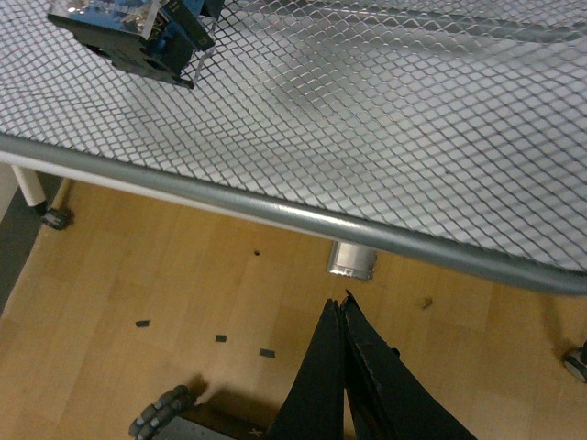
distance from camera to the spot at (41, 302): 109.2 centimeters
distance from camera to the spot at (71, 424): 96.8 centimeters
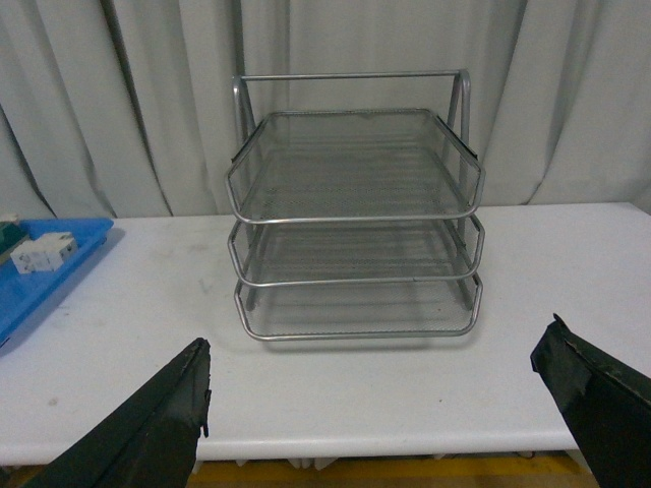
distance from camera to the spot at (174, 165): 68.9 centimeters
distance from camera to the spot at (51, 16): 55.1 centimeters
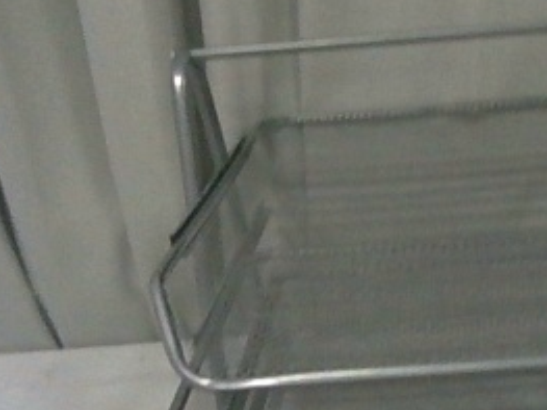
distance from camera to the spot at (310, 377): 33.7 centimeters
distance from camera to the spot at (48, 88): 63.3 centimeters
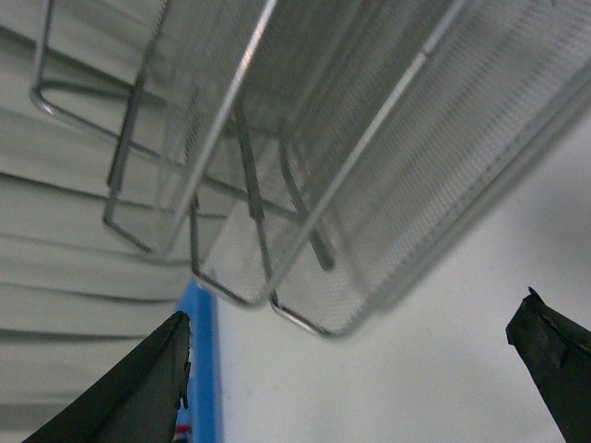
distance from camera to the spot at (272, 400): 39.4 centimeters
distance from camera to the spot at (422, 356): 24.5 centimeters
